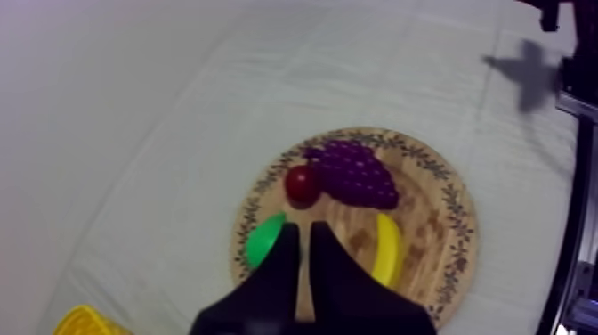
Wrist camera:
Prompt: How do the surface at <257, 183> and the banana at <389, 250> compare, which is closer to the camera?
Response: The banana at <389, 250>

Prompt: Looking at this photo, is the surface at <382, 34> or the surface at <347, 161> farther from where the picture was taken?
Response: The surface at <382, 34>

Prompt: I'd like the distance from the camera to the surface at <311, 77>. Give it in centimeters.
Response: Approx. 61 centimetres

